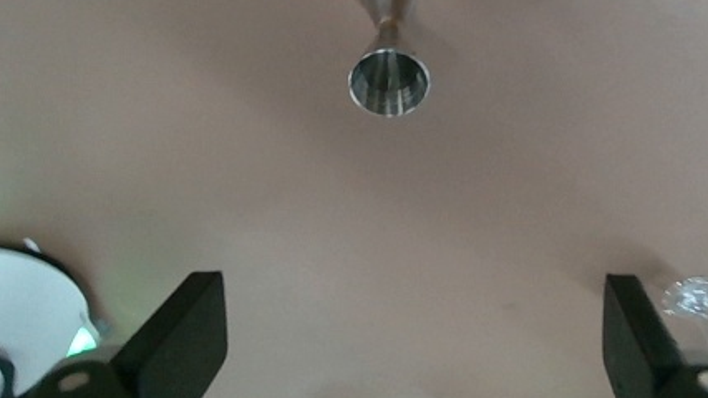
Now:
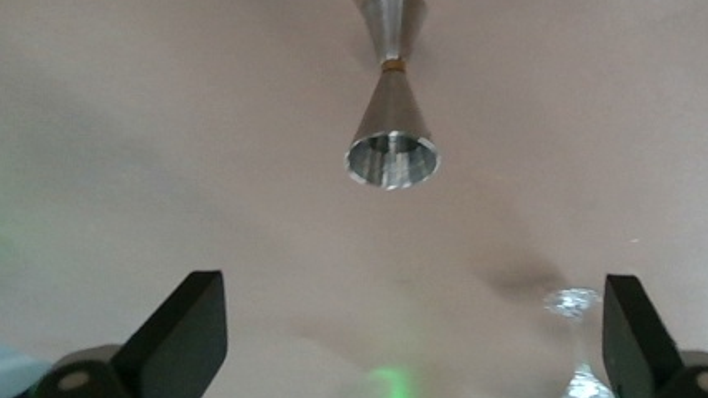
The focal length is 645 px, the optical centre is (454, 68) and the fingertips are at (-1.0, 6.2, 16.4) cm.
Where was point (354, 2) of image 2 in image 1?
out of view
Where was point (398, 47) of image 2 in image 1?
[391, 14]
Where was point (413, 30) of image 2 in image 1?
[404, 2]
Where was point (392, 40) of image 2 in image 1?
[385, 11]
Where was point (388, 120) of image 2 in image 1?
[378, 47]
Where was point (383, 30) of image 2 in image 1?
[378, 7]
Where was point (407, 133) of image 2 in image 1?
[395, 51]
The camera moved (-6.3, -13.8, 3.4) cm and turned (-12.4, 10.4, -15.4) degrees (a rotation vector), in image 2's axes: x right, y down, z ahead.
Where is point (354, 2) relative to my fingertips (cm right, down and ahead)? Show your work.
Same point in image 1: out of view, so can't triangulate
Depth by eye ≈ 39.5 cm
Right of the camera = (x − centre x) × depth / focal length = (354 − 454) × 39.5 / 645 = -6.1 cm
Down from the camera = (y − centre y) × depth / focal length = (2 − 68) × 39.5 / 645 = -4.0 cm
Offset = (right, down, depth) − fingertips = (-6.1, -4.0, 39.5) − (-1.0, 6.2, 16.4) = (-5.1, -10.2, 23.1) cm
Is that point where the fingertips would close? no
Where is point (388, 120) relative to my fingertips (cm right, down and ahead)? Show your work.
Same point in image 1: (378, 47)
Lens distortion: small
With the camera's turn undone = (378, 47) rotated by (12.4, -10.4, 15.4) degrees = (280, -136)
Disparity in y = -136 − 120 = -256 px
Pixels from centre = -136 − 68 = -204 px
Depth = (focal length × move down − pixels from centre × move ahead) / disparity = (645 × (-13.8) − (-204) × 3.4) / (-256) = (-8901 − (-693.6)) / (-256) = -8207.4 / (-256) = 32.1 cm
Right of the camera = (x − centre x) × depth / focal length = (388 − 454) × 32.1 / 645 = -3.3 cm
Down from the camera = (y − centre y) × depth / focal length = (120 − 68) × 32.1 / 645 = 2.6 cm
Offset = (right, down, depth) − fingertips = (-3.3, 2.6, 32.1) − (-1.0, 6.2, 16.4) = (-2.3, -3.6, 15.7) cm
Is that point where the fingertips would close? no
